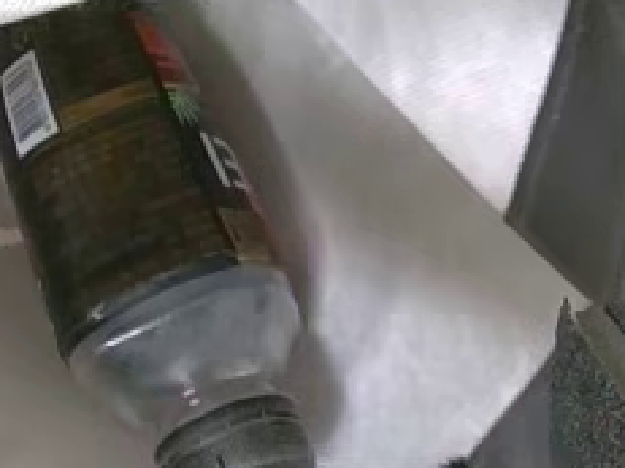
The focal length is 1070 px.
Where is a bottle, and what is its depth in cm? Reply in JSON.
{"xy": [160, 277], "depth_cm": 27.8}
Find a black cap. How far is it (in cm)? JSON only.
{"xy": [231, 461], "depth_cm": 26.7}
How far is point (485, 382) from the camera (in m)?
0.28
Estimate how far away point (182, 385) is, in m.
0.28
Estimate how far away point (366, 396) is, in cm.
30.5
